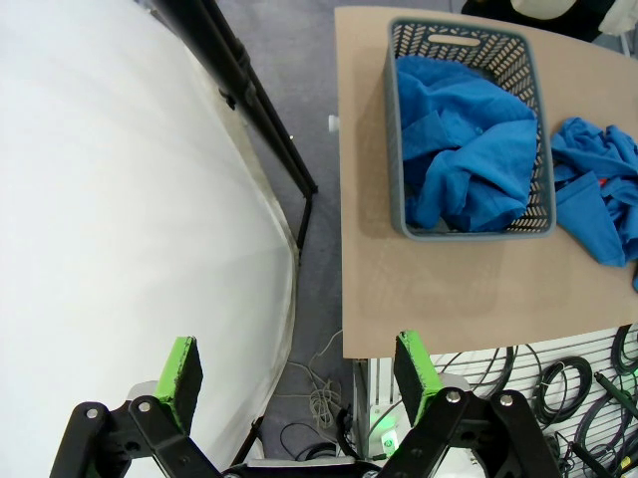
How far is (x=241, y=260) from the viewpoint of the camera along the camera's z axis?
2.857 feet

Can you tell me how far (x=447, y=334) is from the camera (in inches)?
21.60

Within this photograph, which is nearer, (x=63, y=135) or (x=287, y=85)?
(x=63, y=135)

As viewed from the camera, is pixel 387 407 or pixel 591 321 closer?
pixel 591 321

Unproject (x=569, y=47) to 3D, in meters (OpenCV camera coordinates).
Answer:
(0.508, -0.393, 0.527)

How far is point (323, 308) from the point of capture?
4.682ft

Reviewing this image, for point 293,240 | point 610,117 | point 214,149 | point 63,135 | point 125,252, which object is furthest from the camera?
point 293,240

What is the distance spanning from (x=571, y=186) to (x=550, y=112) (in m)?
0.15

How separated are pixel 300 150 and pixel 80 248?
114.4cm

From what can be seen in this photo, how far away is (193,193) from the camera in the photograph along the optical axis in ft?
2.41

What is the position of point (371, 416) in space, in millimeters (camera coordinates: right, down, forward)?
(110, 365, 689)

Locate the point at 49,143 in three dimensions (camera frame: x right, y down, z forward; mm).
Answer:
(-310, -112, 324)

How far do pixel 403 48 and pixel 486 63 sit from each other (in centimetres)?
15.4

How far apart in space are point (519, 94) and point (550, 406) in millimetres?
710

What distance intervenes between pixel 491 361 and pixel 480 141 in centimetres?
49.9

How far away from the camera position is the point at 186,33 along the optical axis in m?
0.20

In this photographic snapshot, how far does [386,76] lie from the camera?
1.649ft

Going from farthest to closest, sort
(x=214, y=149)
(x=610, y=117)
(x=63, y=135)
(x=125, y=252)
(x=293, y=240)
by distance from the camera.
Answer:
(x=293, y=240) > (x=214, y=149) > (x=610, y=117) > (x=125, y=252) > (x=63, y=135)

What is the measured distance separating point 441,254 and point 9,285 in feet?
1.84

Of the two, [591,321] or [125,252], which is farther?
[591,321]

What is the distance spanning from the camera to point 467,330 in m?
0.55

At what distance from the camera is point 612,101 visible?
1.725 feet

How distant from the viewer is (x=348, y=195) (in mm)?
545
